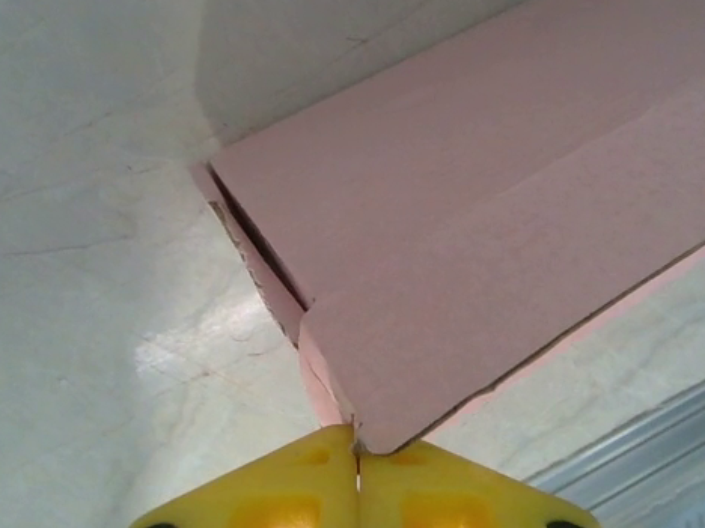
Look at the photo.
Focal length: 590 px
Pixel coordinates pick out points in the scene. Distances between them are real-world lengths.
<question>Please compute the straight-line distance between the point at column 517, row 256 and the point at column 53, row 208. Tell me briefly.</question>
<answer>Looks like 0.169 metres.</answer>
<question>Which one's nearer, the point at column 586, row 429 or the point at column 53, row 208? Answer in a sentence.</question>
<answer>That's the point at column 53, row 208.</answer>
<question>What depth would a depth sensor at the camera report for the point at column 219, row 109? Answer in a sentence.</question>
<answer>It's 0.212 metres away.</answer>
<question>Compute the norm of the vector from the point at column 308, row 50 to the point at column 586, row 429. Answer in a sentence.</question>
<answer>They're about 0.260 metres apart.</answer>
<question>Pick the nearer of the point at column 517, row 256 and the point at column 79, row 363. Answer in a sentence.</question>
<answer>The point at column 517, row 256 is in front.</answer>
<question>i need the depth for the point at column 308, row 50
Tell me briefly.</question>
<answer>About 0.214 metres from the camera.</answer>
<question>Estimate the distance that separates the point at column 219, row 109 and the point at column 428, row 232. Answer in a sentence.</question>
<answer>It's about 0.129 metres.</answer>
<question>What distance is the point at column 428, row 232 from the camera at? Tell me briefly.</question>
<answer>Around 0.111 metres.</answer>
